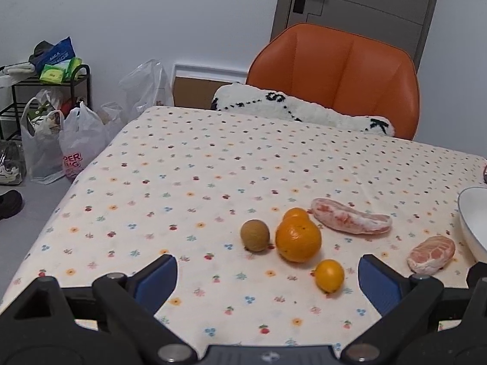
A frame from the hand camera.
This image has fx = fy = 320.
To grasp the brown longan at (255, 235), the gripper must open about 0.025 meters.
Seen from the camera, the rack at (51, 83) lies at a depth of 1.368 meters.
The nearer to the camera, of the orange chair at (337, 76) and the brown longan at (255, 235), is the brown longan.
